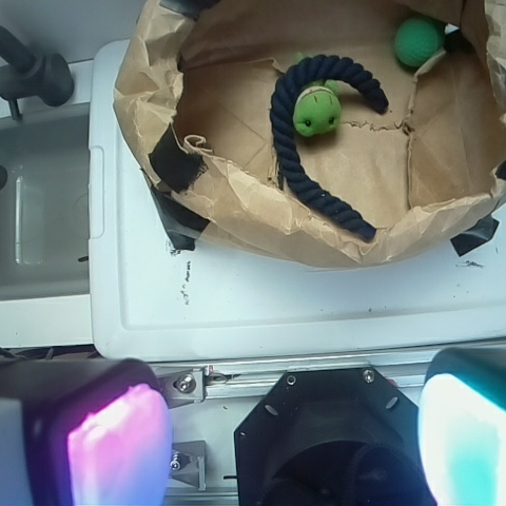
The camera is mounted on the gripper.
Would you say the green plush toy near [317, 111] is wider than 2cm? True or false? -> True
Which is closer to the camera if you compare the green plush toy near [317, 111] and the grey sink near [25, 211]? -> The green plush toy is the nearer one.
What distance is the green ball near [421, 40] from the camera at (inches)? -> Looks like 10.5in.
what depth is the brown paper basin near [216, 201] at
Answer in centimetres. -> Somewhere near 18.2cm.
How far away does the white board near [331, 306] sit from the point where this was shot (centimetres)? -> The white board near [331, 306] sits about 28.6cm away.
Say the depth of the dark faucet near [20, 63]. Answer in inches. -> It's roughly 11.1in from the lens.
